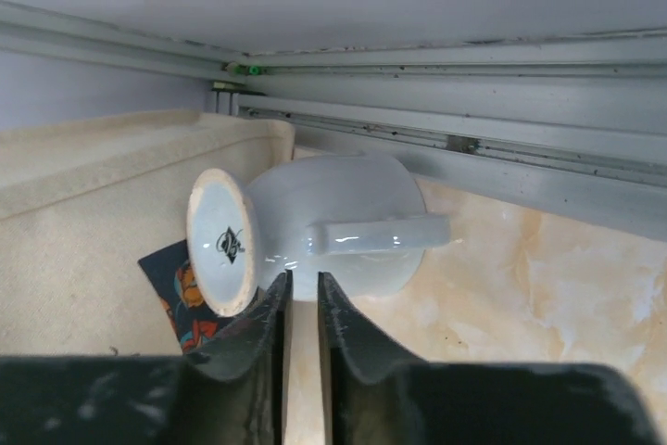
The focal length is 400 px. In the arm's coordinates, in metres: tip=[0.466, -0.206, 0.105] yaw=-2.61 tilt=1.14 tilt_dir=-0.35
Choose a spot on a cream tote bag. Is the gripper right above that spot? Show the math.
Cream tote bag: at (55, 199)
Where the gripper would land: (444, 258)
Gap right in the image ≈ -0.096 m
Gap up in the image ≈ 0.028 m
Image right, in the arm's axes = (cos(yaw), sin(yaw)) = (cos(-2.61), sin(-2.61)) = (-0.862, -0.507)
Image up, in the arm's axes = (-sin(yaw), cos(yaw)) = (0.507, -0.862)
Move = gap right × image right + gap up × image up = -0.096 × (-0.862, -0.507) + 0.028 × (0.507, -0.862) = (0.097, 0.025) m
Target = tip + move = (0.466, -0.206) + (0.097, 0.025) = (0.563, -0.181) m
Distance to move = √(0.097² + 0.025²) = 0.100 m
Lined up (within 0.02 m)? 0.100 ≥ 0.02, so no
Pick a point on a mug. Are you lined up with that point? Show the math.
Mug: at (328, 215)
Where the gripper would land: (444, 258)
Gap right in the image ≈ -0.016 m
Gap up in the image ≈ 0.022 m
Image right, in the arm's axes = (cos(yaw), sin(yaw)) = (cos(-2.61), sin(-2.61)) = (-0.862, -0.507)
Image up, in the arm's axes = (-sin(yaw), cos(yaw)) = (0.507, -0.862)
Move = gap right × image right + gap up × image up = -0.016 × (-0.862, -0.507) + 0.022 × (0.507, -0.862) = (0.025, -0.011) m
Target = tip + move = (0.466, -0.206) + (0.025, -0.011) = (0.491, -0.217) m
Distance to move = √(0.025² + (-0.011)²) = 0.027 m
Lined up (within 0.02 m)? 0.027 ≥ 0.02, so no
